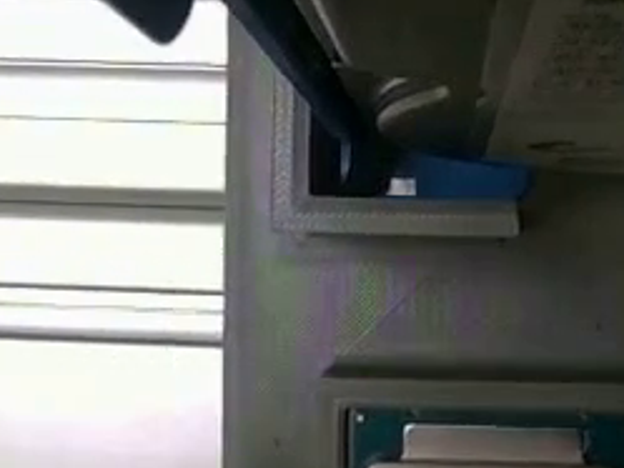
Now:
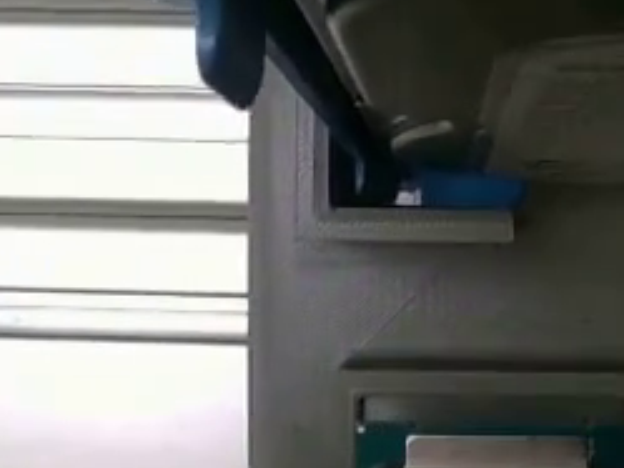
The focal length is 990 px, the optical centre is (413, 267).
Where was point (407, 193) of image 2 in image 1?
[399, 182]
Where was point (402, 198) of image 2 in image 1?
[393, 188]
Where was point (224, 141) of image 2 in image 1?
[198, 123]
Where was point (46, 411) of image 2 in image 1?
[2, 417]
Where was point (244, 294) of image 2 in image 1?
[219, 291]
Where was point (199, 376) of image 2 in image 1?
[170, 380]
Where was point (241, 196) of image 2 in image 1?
[218, 183]
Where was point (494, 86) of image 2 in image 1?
[507, 34]
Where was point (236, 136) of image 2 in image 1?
[212, 117]
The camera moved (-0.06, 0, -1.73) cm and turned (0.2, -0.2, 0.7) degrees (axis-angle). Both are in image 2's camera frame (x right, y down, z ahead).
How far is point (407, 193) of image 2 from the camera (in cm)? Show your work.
In image 1: (399, 182)
Lens distortion: small
Without the rotation = (399, 182) rotated by (-0.2, 0.2, -0.7) degrees = (401, 186)
Shift in y = 186 - 193 = -7 px, too small to triangulate
Depth by eye ≈ 17.4 cm
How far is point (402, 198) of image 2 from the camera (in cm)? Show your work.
In image 1: (393, 188)
Lens distortion: small
Without the rotation = (393, 188) rotated by (-0.2, 0.2, -0.7) degrees = (396, 192)
Shift in x = 396 - 402 = -6 px, too small to triangulate
Depth by eye ≈ 17.5 cm
